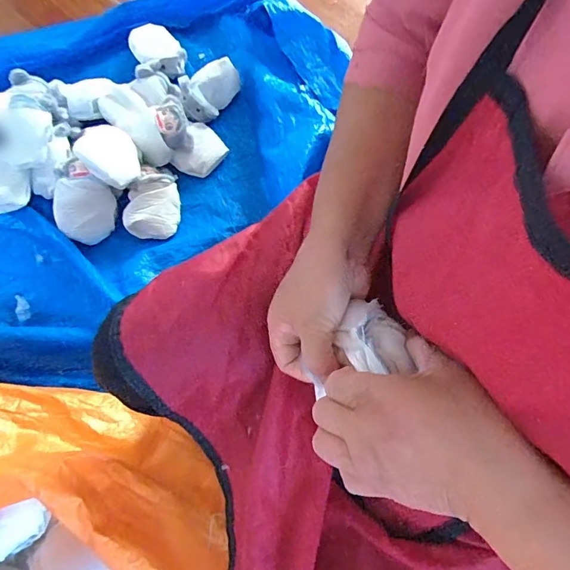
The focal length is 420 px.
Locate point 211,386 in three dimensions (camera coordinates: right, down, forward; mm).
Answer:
(-71, 98, 407)

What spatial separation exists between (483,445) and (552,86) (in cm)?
17.1

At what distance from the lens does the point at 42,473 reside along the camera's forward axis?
1.543ft

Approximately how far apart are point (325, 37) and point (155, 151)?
1.681 feet

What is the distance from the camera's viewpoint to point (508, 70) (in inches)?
7.31

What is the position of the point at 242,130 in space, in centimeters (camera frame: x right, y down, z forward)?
(-9.5, -35.0, 95.3)

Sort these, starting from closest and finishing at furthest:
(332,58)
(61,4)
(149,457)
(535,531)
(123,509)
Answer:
(535,531) < (123,509) < (149,457) < (332,58) < (61,4)

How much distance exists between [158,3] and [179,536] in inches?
45.54

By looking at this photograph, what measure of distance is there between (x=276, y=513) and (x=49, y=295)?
697mm

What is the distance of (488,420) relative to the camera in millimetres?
224

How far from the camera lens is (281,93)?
95.4 centimetres

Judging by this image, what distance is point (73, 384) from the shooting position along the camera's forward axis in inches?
32.63

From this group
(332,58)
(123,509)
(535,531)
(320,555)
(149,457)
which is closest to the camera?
(535,531)

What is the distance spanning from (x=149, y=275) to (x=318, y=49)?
2.240ft

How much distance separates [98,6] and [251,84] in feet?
2.02

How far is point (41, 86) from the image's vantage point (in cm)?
95.5

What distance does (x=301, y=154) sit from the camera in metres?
0.85

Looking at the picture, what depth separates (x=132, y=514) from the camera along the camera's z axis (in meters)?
0.51

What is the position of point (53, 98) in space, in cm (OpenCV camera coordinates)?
(-49.4, -39.7, 89.5)

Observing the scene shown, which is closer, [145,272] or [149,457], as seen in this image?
[149,457]

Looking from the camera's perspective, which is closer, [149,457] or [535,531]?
[535,531]

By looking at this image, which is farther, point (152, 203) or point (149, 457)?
point (152, 203)

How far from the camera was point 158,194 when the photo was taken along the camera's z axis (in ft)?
2.92
